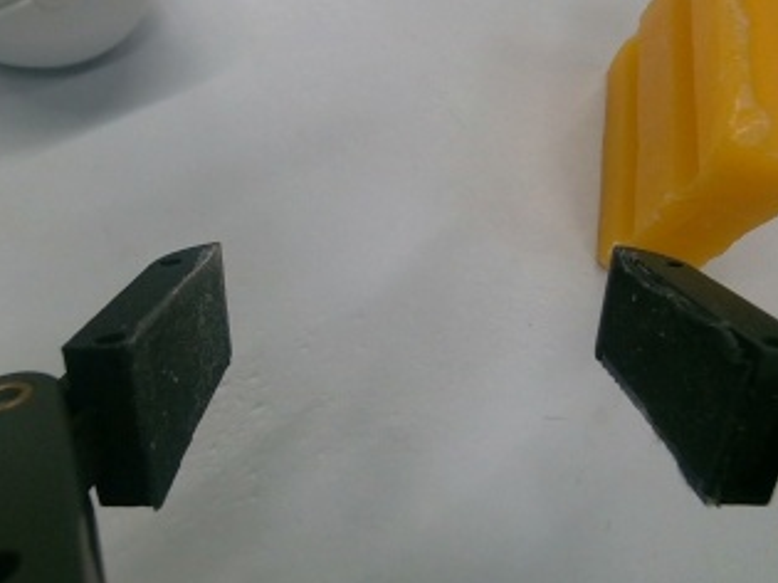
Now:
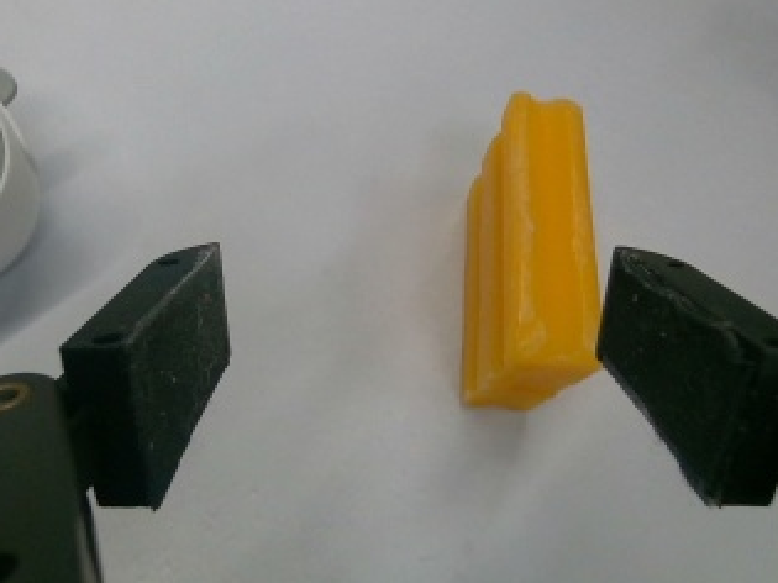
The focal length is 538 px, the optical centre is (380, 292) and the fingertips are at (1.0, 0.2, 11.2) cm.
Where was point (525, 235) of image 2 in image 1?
[738, 28]
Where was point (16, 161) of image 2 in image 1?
out of view
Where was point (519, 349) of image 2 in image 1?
[734, 139]
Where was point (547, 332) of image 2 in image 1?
[770, 123]
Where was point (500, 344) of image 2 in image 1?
[691, 153]
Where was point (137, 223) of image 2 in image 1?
[249, 42]
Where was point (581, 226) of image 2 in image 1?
out of view
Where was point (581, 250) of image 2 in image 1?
out of view
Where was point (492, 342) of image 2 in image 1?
[673, 161]
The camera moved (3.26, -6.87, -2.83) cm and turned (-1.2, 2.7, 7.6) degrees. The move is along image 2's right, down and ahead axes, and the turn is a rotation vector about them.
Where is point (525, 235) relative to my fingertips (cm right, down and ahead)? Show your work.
In image 1: (738, 28)
Lens distortion: small
With the camera's turn undone = (738, 28) rotated by (1.2, -2.7, -7.6) degrees = (669, -21)
Disparity in y = -21 - 235 = -256 px
Pixels from centre = -21 - 292 = -313 px
Depth = (focal length × move down - pixels from centre × move ahead) / disparity = (538 × (-6.87) - (-313) × (-2.83)) / (-256) = (-3696.06 - 885.79) / (-256) = -4581.85 / (-256) = 17.9 cm
Right of the camera = (x - centre x) × depth / focal length = (525 - 380) × 17.9 / 538 = 4.8 cm
Down from the camera = (y - centre y) × depth / focal length = (235 - 292) × 17.9 / 538 = -1.9 cm
From the fingertips = (right, down, depth) - fingertips = (4.8, -1.9, 17.9) - (1.0, 0.2, 11.2) = (3.8, -2.1, 6.7) cm
Would closing now pinch that exact spot? no
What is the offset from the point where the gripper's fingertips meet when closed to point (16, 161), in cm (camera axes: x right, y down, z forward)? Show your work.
In image 1: out of view, so can't triangulate
Estimated depth ≈ 19.8 cm
Right of the camera ≈ -13.6 cm
Down from the camera ≈ -4.8 cm
From the fingertips = (right, down, depth) - fingertips = (-13.6, -4.8, 19.8) - (1.0, 0.2, 11.2) = (-14.6, -5.0, 8.6) cm
Would closing now pinch that exact spot? no
